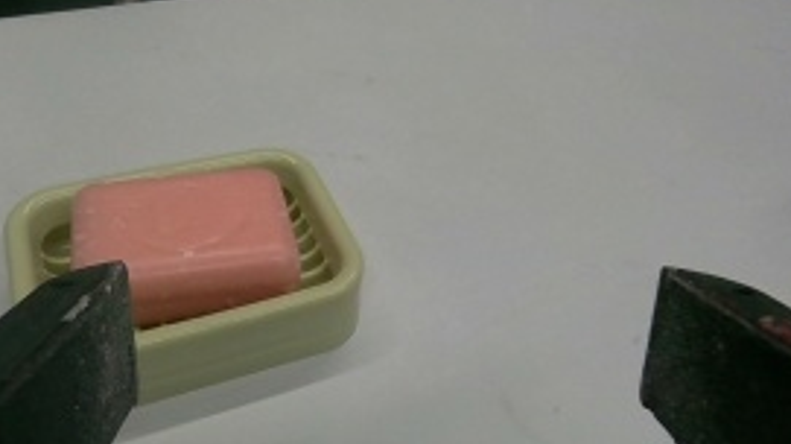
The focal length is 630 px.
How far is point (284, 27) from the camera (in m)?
0.400
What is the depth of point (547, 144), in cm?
34.5
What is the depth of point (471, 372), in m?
0.244
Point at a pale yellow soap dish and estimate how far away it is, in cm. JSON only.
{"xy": [199, 351], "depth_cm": 21.5}
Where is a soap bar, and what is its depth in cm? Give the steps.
Location: (197, 229)
Endpoints: (73, 260), (294, 236)
Apparent span = sqrt((294 - 73)^2 + (260 - 236)^2) = 222 px
True span ≈ 7.4 cm
Distance = focal length * true span / apparent span = 630 * 7.4 / 222 = 21.0 cm
